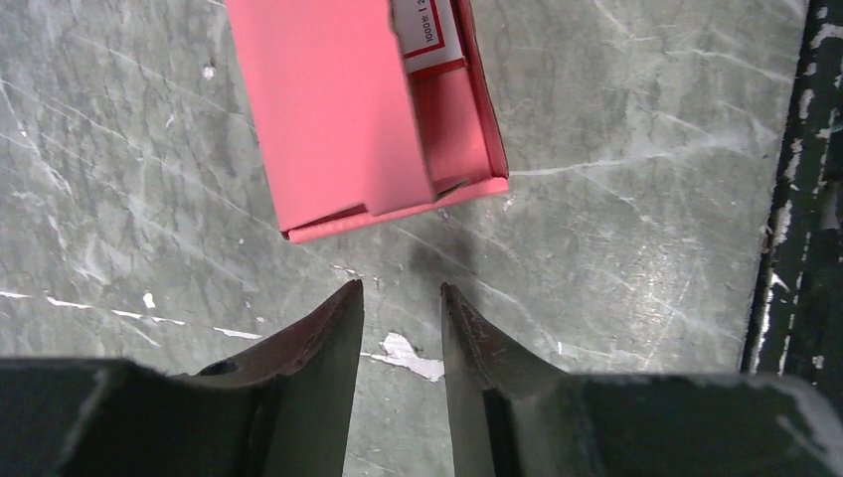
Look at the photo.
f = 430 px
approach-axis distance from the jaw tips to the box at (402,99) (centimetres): 2.7
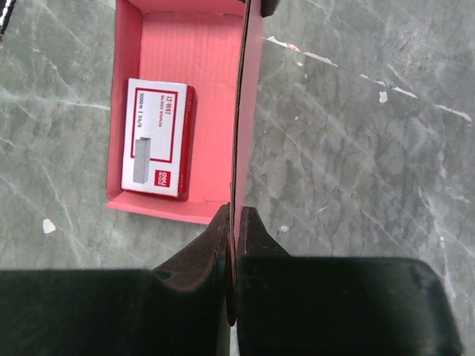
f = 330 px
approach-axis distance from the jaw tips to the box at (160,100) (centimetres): 8.0
